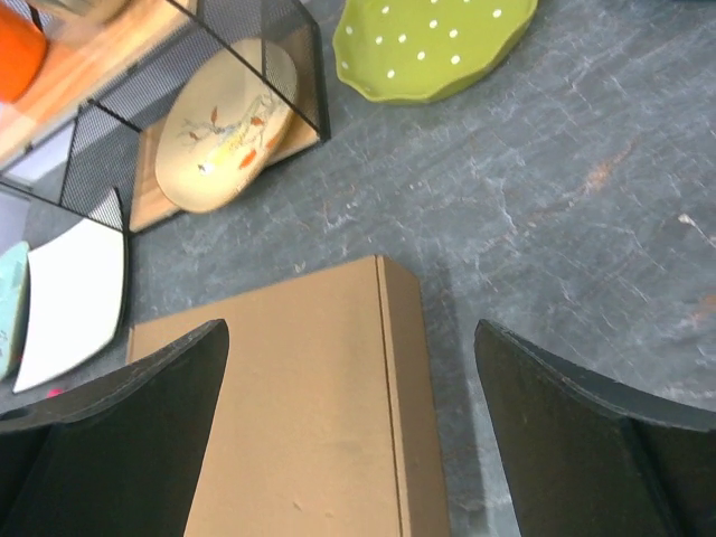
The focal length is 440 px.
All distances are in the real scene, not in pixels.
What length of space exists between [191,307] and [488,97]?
345 millimetres

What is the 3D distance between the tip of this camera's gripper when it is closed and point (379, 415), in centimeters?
11.8

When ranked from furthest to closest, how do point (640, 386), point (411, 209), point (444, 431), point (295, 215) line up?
point (295, 215)
point (411, 209)
point (444, 431)
point (640, 386)

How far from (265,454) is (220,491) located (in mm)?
45

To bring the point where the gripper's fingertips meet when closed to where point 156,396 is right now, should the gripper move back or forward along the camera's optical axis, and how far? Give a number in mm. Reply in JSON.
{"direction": "back", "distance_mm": 53}

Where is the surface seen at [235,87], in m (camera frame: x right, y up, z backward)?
(-0.134, 0.202, -0.483)

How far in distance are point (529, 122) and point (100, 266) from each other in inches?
20.11

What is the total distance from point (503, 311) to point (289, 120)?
25.8 cm

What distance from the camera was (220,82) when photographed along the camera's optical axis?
496mm

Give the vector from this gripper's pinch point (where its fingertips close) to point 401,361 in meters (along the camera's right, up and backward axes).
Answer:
(0.029, -0.035, -0.115)

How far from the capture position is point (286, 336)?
0.30 meters

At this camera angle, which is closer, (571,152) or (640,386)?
(640,386)

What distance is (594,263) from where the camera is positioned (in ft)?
0.89

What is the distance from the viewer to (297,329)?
29.6cm

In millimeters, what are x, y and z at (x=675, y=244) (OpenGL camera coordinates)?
(185, 15, -251)

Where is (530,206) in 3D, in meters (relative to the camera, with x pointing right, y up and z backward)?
(0.121, 0.044, -0.301)

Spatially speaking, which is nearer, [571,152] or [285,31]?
[571,152]

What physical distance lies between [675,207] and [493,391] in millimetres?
208

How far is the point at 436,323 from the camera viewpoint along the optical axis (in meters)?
0.31

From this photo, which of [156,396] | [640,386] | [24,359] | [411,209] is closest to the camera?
[156,396]

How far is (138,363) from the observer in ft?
0.34

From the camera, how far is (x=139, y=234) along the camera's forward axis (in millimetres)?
543

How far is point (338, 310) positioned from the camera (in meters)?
0.28

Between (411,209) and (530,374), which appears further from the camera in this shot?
(411,209)

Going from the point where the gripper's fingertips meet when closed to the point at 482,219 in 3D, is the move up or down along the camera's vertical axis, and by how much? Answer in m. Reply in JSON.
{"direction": "up", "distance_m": 0.057}

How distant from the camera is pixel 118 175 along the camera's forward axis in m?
0.62

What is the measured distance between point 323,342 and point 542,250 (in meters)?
0.16
